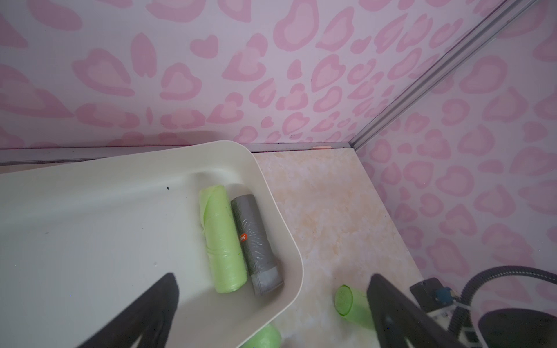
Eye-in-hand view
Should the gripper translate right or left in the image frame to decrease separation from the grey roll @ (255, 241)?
left
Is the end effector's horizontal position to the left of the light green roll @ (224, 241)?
no
